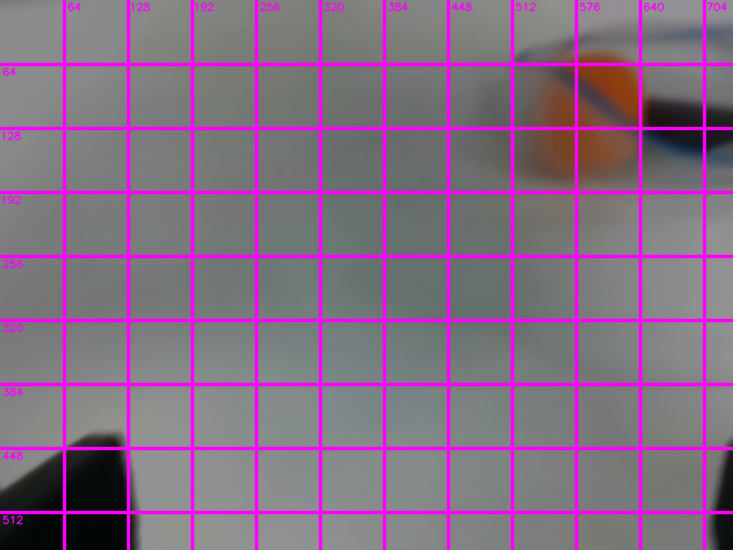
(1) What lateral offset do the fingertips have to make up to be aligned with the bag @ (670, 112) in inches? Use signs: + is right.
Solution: 6.9
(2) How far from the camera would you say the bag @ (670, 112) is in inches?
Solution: 19.7
